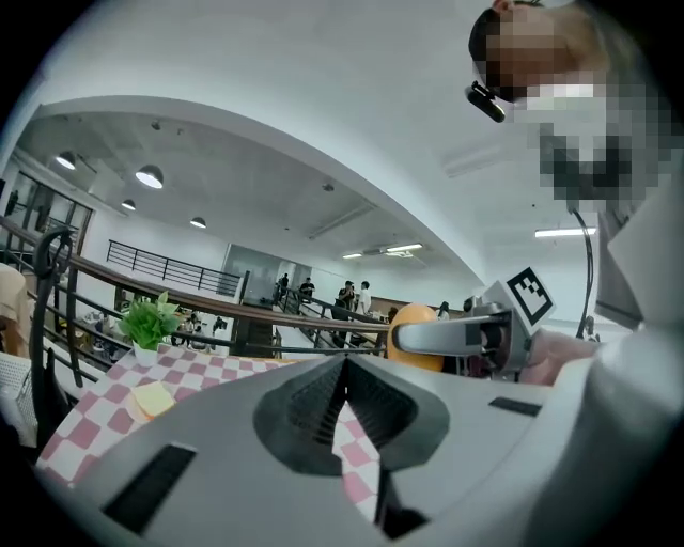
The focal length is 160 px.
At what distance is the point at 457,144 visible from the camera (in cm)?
164.3

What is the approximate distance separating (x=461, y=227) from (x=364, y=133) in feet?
7.16

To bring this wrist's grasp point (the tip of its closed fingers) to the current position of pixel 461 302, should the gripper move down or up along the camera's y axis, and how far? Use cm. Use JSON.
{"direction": "down", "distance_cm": 72.2}

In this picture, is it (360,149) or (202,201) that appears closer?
(360,149)

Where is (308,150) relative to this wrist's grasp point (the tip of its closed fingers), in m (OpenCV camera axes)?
(-0.249, -0.947, 0.861)

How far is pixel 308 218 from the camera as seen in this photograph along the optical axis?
501.6 centimetres

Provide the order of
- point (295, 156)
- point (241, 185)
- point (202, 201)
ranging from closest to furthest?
point (295, 156) → point (241, 185) → point (202, 201)

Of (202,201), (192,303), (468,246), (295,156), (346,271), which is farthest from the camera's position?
(346,271)

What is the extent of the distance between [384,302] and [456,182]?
4.49 metres

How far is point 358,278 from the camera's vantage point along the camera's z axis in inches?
272.91

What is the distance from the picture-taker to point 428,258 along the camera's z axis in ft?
16.13

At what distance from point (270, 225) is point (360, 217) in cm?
349.1

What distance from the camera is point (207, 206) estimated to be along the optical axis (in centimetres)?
436.0

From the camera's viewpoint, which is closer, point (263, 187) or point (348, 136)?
point (348, 136)

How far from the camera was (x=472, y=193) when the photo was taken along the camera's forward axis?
230.5 centimetres

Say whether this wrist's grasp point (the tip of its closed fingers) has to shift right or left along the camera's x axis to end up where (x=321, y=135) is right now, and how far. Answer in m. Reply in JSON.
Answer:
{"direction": "left", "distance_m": 0.165}

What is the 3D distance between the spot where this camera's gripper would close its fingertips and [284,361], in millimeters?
905

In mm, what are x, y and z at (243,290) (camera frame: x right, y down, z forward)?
(-3652, 561, 5403)

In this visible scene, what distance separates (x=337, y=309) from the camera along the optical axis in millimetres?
2538

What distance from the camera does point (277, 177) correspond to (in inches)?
128.49

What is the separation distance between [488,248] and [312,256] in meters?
6.00

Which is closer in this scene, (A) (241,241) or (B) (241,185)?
(B) (241,185)

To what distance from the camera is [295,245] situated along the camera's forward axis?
20.387 feet

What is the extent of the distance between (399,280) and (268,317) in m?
5.26

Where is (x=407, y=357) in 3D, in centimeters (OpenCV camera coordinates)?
(6.4, 8.1, 14.2)

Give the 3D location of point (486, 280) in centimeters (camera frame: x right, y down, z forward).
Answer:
(357.8, 13.7, 320.8)

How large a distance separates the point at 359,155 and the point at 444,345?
4.946 feet
